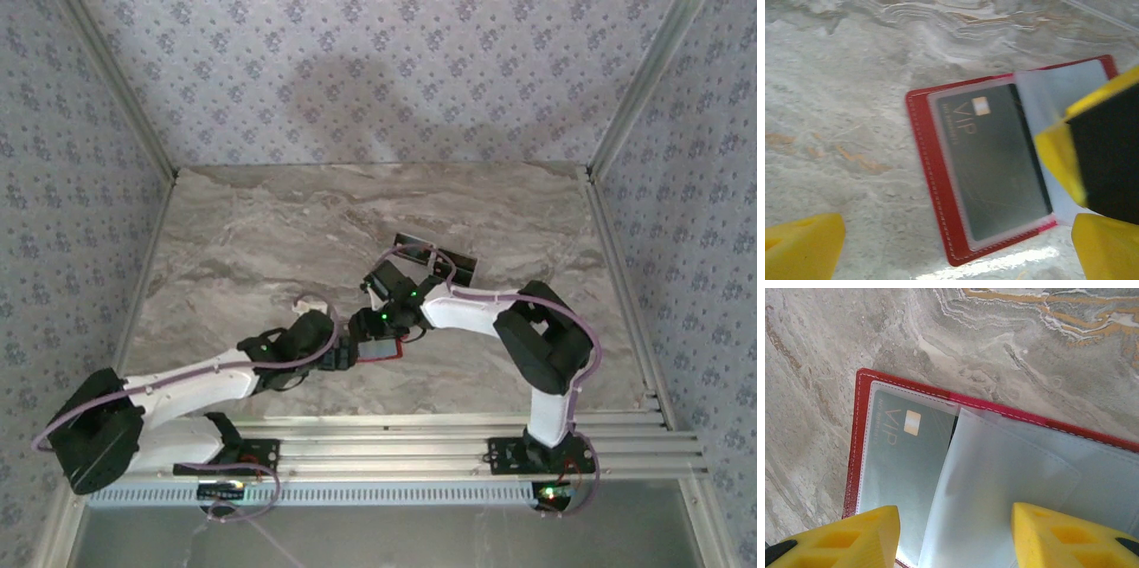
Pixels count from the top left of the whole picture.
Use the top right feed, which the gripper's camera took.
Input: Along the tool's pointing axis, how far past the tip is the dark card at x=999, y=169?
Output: around 4.8 centimeters
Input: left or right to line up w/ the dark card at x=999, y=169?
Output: right
